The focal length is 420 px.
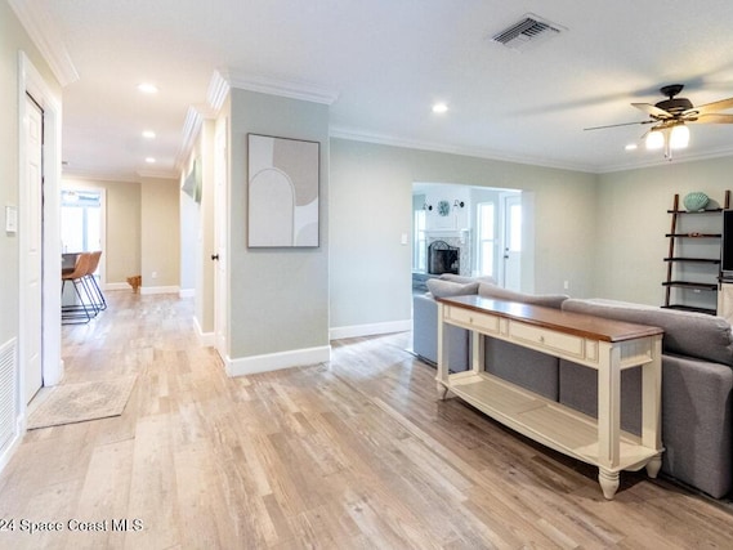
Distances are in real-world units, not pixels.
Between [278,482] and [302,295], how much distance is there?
1.94 metres

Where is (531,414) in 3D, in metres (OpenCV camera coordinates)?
(0.93, 0.78, 2.31)

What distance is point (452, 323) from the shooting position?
2.81 meters

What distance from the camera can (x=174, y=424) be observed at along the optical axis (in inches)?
102

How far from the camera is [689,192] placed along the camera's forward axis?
5883 mm

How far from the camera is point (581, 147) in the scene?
5508mm

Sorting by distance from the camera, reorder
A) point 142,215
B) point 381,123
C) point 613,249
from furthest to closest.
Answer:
point 142,215, point 613,249, point 381,123

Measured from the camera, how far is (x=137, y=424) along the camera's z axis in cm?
258

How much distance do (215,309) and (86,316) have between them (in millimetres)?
2926

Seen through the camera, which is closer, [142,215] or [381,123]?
[381,123]

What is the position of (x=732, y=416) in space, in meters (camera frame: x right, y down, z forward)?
(1.55, 0.60, 1.72)

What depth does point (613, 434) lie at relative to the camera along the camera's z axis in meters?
1.78

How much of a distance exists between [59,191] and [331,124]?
2.61 m

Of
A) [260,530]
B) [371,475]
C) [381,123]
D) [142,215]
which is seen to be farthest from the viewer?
[142,215]

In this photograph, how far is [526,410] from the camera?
2.37 metres

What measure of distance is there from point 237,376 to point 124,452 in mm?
1239

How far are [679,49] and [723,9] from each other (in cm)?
48

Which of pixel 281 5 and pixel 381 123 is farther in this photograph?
pixel 381 123

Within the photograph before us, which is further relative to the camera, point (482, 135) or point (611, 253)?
point (611, 253)

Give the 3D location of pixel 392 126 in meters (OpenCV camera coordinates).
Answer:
(0.30, -1.67, 4.70)

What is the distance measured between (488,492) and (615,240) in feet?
20.7

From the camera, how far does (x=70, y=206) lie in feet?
29.7

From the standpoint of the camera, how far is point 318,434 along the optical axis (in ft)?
8.04
